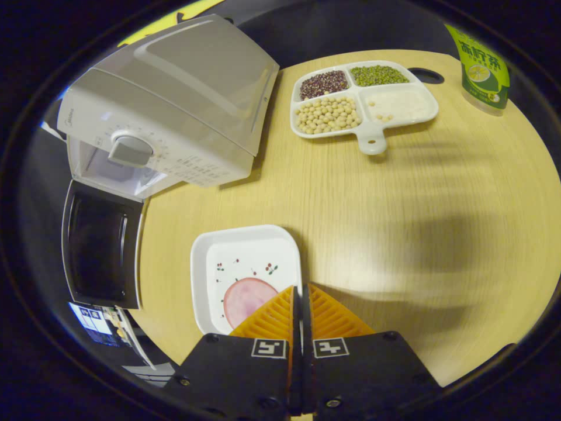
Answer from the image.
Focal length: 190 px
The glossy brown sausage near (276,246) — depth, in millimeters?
This photo doesn't show any glossy brown sausage.
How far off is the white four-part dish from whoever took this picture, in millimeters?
approximately 144 mm
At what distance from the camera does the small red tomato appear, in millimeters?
This image doesn't seem to have a small red tomato in it.
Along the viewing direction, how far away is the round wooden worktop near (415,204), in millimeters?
approximately 115 mm
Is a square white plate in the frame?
yes
